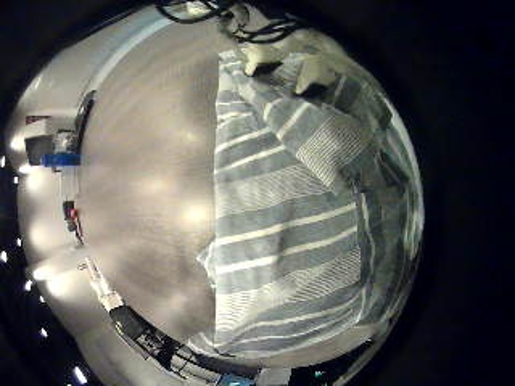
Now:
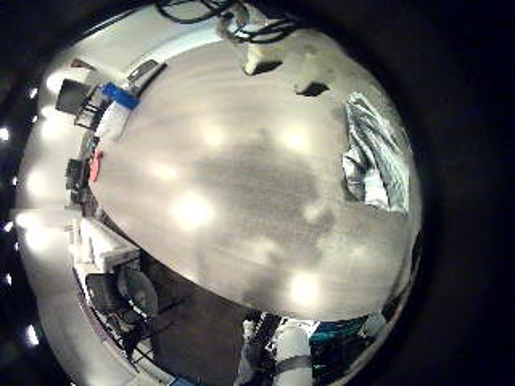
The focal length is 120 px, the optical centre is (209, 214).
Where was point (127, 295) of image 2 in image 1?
hidden
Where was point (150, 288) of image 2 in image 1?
hidden
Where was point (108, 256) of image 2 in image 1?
hidden
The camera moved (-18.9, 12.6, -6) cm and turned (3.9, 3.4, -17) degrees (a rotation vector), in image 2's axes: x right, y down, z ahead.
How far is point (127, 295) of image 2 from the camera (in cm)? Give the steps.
In image 1: hidden, so can't triangulate
Depth ~ 95.5 cm
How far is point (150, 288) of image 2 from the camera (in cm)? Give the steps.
In image 1: hidden, so can't triangulate
Depth ~ 81.3 cm
